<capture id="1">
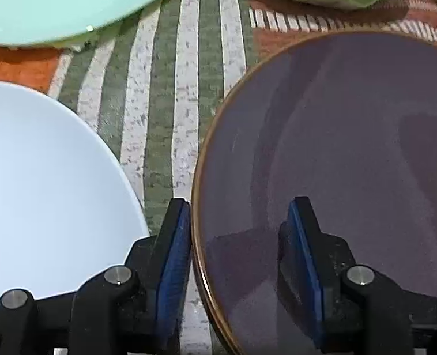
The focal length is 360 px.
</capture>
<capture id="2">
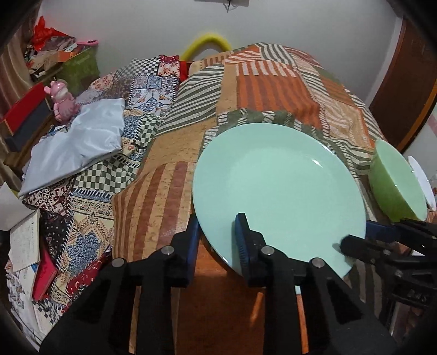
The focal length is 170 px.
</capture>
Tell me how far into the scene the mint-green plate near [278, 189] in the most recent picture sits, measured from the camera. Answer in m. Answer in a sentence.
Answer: The distance from the camera to the mint-green plate near [278, 189] in the most recent picture comes out to 0.151 metres.
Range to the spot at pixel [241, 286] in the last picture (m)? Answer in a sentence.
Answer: The spot at pixel [241, 286] in the last picture appears at a camera distance of 0.096 metres.
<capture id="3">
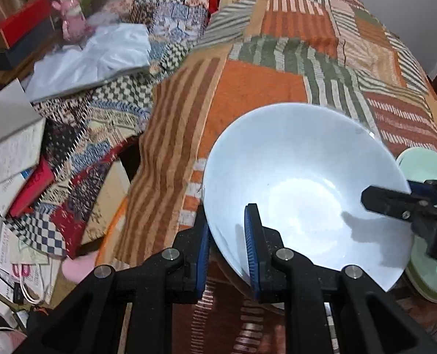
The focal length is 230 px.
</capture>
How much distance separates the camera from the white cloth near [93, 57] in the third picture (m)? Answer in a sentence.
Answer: From where the picture was taken, the white cloth near [93, 57] in the third picture is about 0.492 metres away.
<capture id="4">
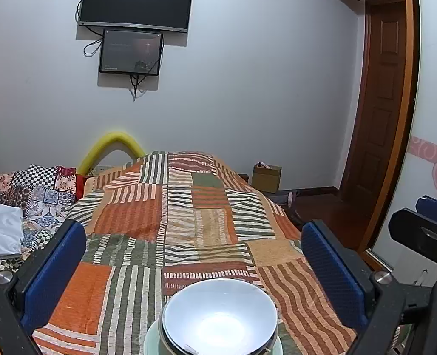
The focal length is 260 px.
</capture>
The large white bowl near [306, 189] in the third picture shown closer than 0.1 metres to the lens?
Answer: nope
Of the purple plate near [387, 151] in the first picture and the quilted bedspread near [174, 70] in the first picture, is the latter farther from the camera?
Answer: yep
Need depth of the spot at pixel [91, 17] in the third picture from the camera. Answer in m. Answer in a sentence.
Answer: From where the picture was taken, the spot at pixel [91, 17] in the third picture is about 0.674 metres away.
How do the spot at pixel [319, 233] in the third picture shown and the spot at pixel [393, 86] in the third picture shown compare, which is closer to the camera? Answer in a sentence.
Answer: The nearer to the camera, of the spot at pixel [319, 233] in the third picture shown and the spot at pixel [393, 86] in the third picture shown, is the spot at pixel [319, 233] in the third picture shown.
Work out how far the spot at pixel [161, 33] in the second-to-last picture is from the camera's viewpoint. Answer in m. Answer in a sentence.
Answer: The spot at pixel [161, 33] in the second-to-last picture sits 0.713 metres from the camera.
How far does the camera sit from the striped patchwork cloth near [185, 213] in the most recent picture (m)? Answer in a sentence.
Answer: The distance between the lens and the striped patchwork cloth near [185, 213] in the most recent picture is 0.757 metres.
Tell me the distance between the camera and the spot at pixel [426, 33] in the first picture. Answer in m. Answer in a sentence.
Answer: The z-distance from the camera to the spot at pixel [426, 33] in the first picture is 0.194 metres.
